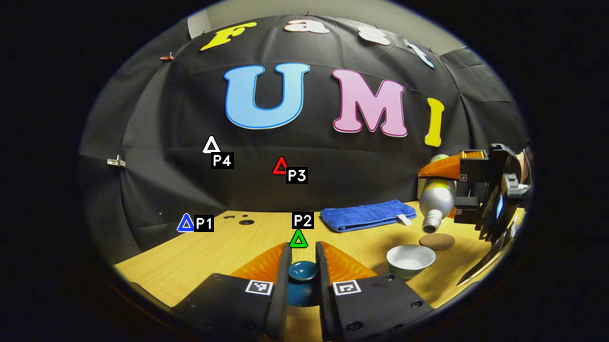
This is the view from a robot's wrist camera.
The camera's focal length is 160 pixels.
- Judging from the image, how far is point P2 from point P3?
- 30.8 cm
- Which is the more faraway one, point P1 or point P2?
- Point P1
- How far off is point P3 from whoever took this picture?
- 56.2 cm
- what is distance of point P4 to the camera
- 50.8 cm
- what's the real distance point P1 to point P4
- 42.8 cm
